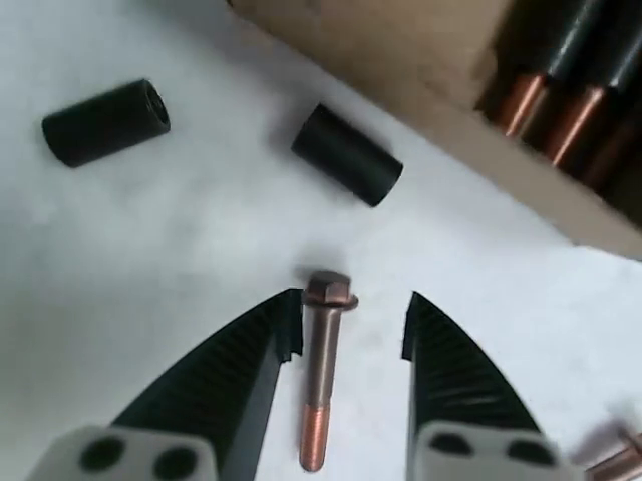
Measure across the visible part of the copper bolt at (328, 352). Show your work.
Physical size ≈ 6.2 cm
Opposite edges: (327, 438), (330, 271)
Size in the image = √((330 - 327)² + (438 - 271)²) = 167 px
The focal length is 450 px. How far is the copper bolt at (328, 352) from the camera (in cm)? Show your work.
Depth = focal length · physical size / size in the image = 450 · 6.2 / 167 = 16.7 cm
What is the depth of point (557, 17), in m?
0.135
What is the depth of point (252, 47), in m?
0.148
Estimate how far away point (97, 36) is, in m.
0.146
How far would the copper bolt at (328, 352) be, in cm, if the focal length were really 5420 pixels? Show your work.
Depth = focal length · physical size / size in the image = 5420 · 6.2 / 167 = 201.2 cm
